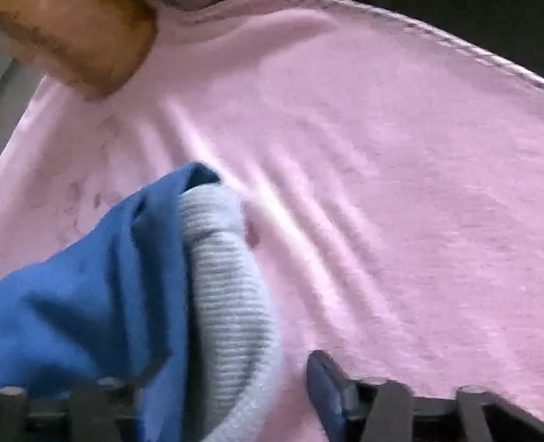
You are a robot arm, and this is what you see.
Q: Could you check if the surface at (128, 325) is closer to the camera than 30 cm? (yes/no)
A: yes
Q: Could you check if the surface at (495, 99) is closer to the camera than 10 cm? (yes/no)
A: no
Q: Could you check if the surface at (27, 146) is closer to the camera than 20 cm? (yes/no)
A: no
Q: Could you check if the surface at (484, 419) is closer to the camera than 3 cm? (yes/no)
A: no
